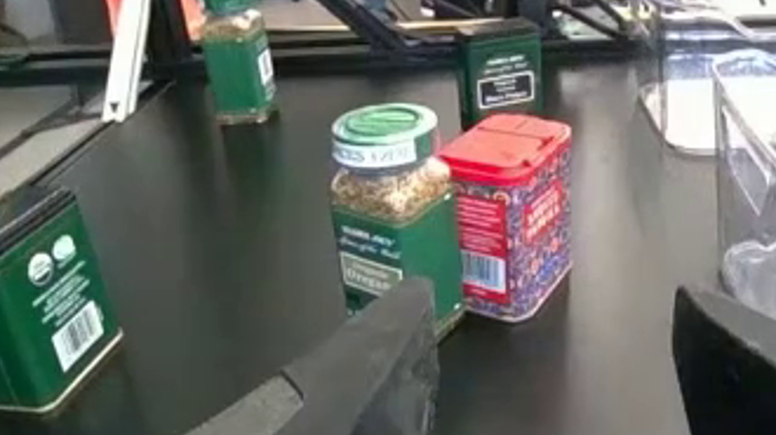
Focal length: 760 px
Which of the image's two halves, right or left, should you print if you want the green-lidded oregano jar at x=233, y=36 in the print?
left

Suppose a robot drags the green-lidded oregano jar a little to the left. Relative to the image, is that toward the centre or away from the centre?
away from the centre

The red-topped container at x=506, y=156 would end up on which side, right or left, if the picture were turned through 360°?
right

